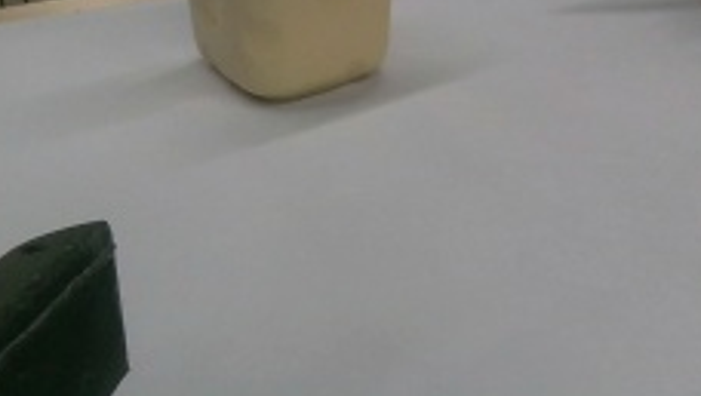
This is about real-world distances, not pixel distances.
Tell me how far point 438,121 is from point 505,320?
0.410 ft

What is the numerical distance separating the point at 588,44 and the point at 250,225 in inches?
9.62

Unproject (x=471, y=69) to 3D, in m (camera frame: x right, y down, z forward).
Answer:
(0.065, -0.068, 0.353)

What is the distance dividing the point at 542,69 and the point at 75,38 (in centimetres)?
26.1

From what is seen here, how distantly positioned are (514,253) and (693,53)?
0.22 m

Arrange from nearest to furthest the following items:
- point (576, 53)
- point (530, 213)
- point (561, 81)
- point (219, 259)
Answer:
point (219, 259) → point (530, 213) → point (561, 81) → point (576, 53)

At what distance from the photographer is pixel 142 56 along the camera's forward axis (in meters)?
0.36

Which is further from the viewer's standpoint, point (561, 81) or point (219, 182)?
point (561, 81)

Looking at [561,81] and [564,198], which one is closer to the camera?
[564,198]

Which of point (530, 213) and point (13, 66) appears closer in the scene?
point (530, 213)

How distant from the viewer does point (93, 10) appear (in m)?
0.42

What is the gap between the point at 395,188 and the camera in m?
0.26

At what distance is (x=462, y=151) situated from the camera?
28.4 cm

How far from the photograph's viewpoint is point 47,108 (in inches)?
12.33

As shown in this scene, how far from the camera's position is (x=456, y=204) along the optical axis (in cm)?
25.4

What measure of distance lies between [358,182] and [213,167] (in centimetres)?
6.0

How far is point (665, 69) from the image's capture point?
35.5 cm

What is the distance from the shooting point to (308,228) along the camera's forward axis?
240mm

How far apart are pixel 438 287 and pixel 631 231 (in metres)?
0.08

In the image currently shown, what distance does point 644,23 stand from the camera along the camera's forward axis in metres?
0.41

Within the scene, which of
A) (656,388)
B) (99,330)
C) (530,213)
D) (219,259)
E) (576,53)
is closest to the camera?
(99,330)

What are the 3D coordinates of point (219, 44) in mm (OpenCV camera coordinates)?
(-61, -72, 315)

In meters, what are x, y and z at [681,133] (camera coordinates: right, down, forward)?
(0.150, -0.029, 0.298)
